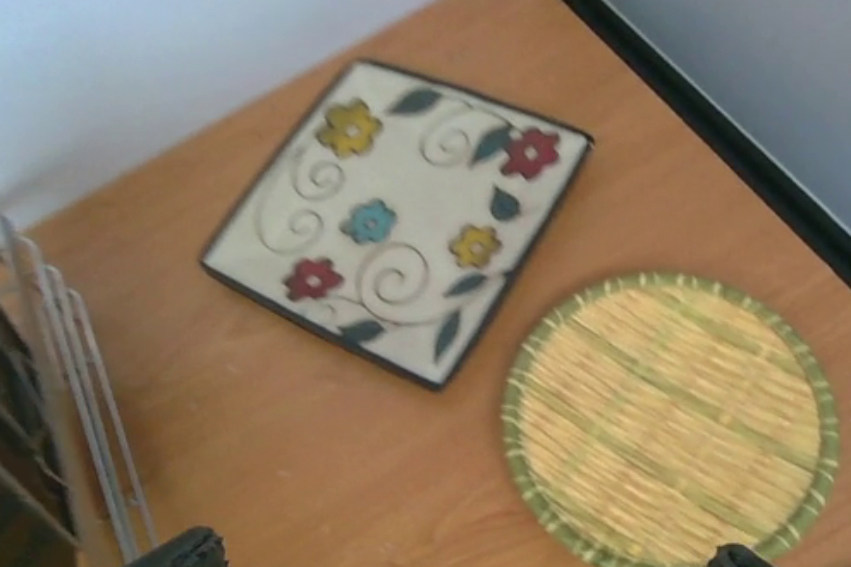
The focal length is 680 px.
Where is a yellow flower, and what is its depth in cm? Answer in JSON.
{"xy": [349, 131], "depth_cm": 51.1}
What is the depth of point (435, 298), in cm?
43.8
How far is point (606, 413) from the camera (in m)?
0.390
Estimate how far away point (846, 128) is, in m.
0.425
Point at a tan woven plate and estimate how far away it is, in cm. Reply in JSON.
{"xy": [671, 416], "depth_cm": 38.4}
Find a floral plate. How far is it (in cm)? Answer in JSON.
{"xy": [387, 227], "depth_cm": 46.9}
